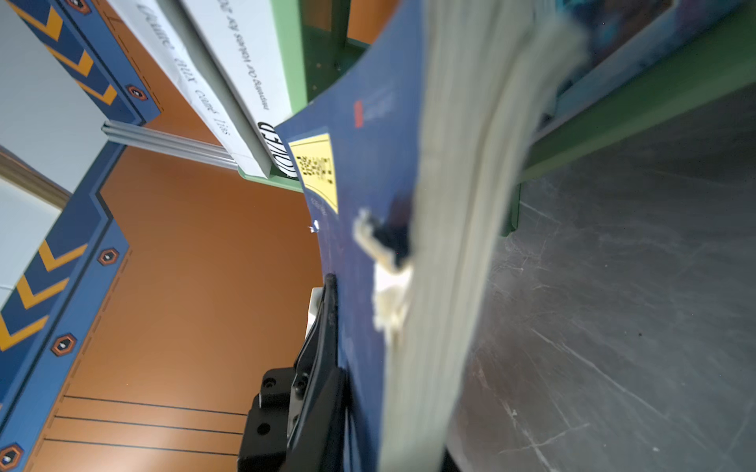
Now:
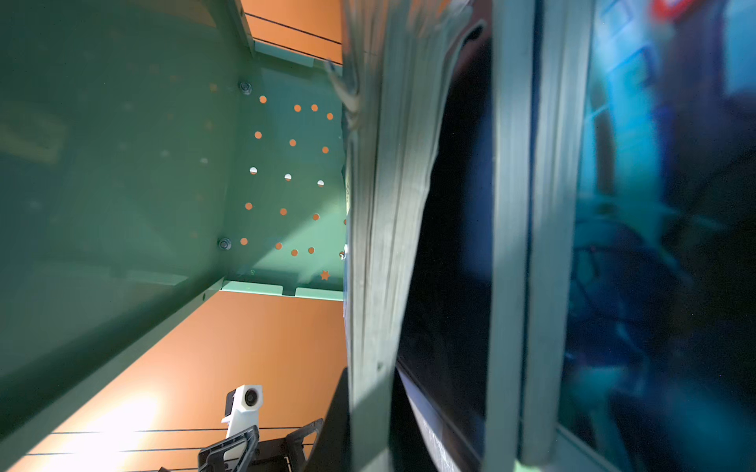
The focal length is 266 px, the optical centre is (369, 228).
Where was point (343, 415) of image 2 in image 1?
on the gripper
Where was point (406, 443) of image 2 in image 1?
on the gripper
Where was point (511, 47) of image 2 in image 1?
out of view
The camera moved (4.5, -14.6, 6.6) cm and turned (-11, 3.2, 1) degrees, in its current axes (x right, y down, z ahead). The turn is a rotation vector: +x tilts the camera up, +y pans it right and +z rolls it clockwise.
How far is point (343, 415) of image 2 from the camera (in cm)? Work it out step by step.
Match in image 1: it moves with the camera, so can't triangulate
Estimated depth ≈ 7.0 cm
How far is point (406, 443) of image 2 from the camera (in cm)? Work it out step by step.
Match in image 1: it moves with the camera, so can't triangulate
Estimated depth ≈ 6.1 cm
